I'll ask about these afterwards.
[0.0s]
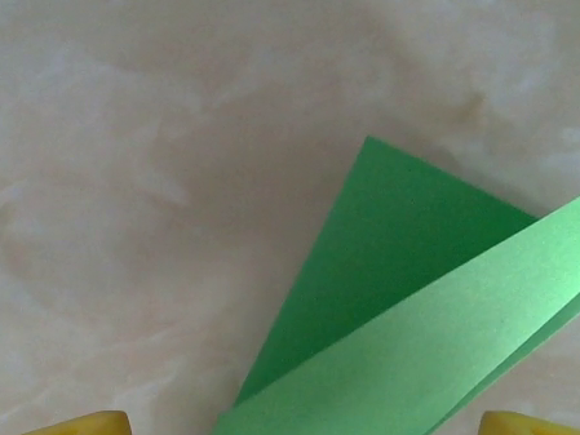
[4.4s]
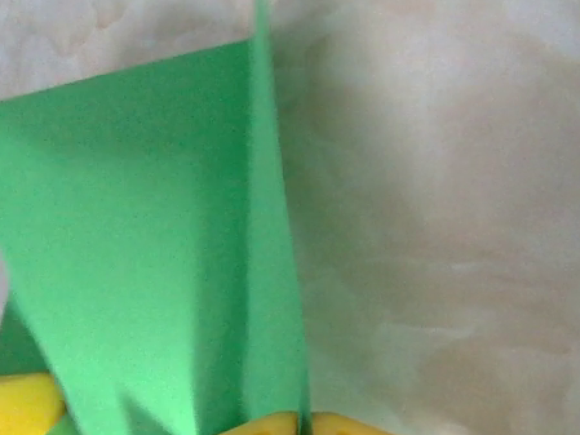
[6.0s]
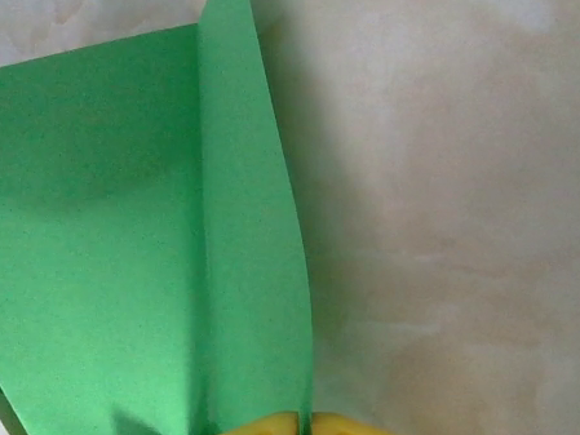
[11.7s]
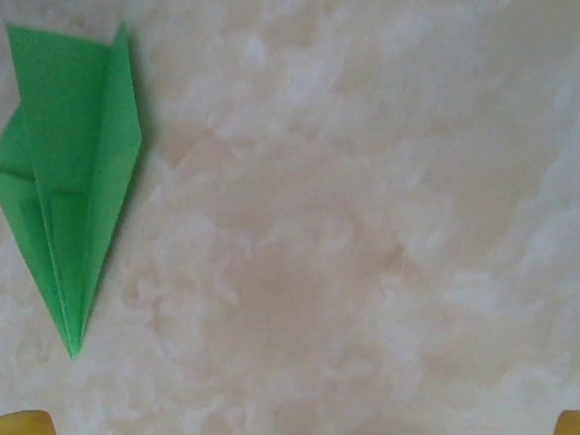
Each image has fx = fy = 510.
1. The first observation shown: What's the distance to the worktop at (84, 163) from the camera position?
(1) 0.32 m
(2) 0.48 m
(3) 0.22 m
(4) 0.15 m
(4) 0.15 m
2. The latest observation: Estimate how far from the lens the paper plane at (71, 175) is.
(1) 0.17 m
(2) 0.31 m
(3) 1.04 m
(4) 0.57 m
(2) 0.31 m
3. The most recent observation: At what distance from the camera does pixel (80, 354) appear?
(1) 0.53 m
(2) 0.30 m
(2) 0.30 m
